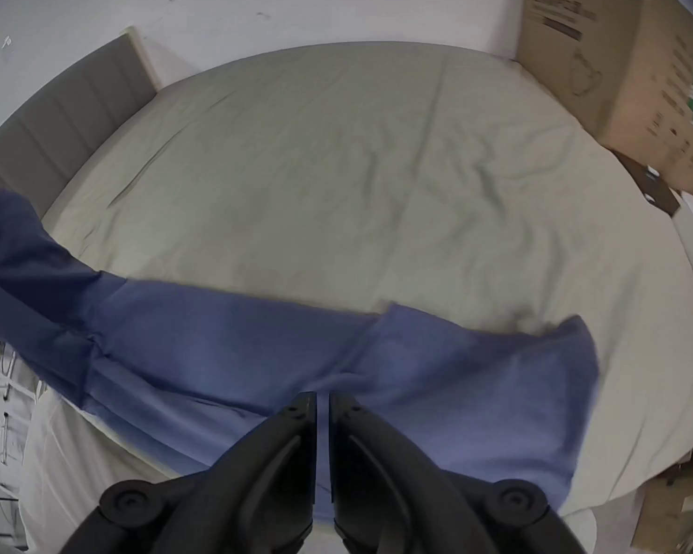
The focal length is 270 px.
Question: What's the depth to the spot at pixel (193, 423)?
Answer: roughly 0.16 m

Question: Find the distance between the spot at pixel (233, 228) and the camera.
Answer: roughly 0.27 m

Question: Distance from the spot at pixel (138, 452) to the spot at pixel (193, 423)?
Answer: roughly 0.08 m

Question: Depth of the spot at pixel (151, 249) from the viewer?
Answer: roughly 0.27 m

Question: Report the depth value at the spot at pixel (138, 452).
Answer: roughly 0.15 m

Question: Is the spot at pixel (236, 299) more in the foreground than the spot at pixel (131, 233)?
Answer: yes

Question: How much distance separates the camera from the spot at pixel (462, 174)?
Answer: roughly 0.29 m

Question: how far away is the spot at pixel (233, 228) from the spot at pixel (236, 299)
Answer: roughly 0.09 m

